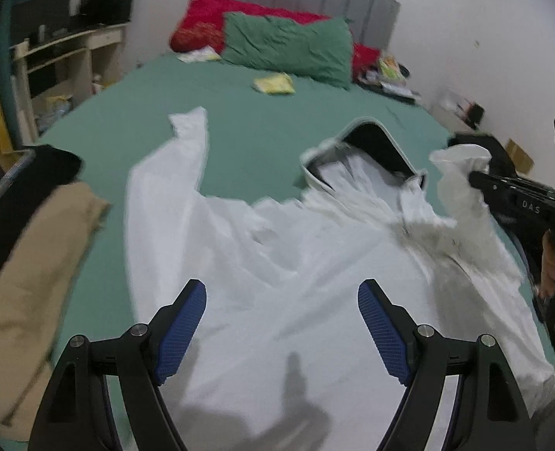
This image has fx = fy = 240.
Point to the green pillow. (289, 46)
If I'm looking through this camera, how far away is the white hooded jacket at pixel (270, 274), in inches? 8.8
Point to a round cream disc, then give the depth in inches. Round cream disc not found.
